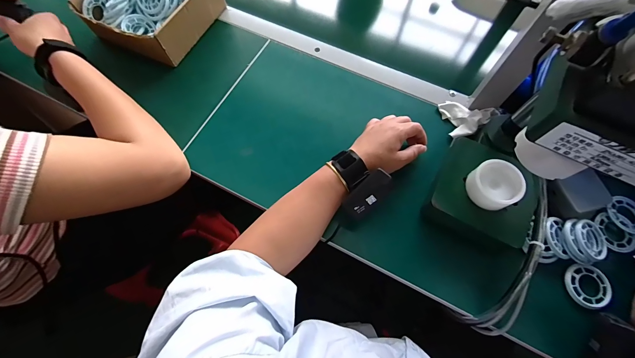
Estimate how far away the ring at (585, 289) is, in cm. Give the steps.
Edge pixels: (565, 286), (611, 286)
Actual size ≈ 6.2 cm
Apparent size = 611 - 565 = 46 px
Focal length ≈ 280 px
Distance = focal length * actual size / apparent size = 280 * 6.2 / 46 = 37.7 cm
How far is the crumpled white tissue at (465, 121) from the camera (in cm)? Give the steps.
Edge pixels: (438, 104), (499, 113)
Actual size ≈ 10.2 cm
Apparent size = sqrt((499 - 438)^2 + (113 - 104)^2) = 62 px
Distance = focal length * actual size / apparent size = 280 * 10.2 / 62 = 46.1 cm
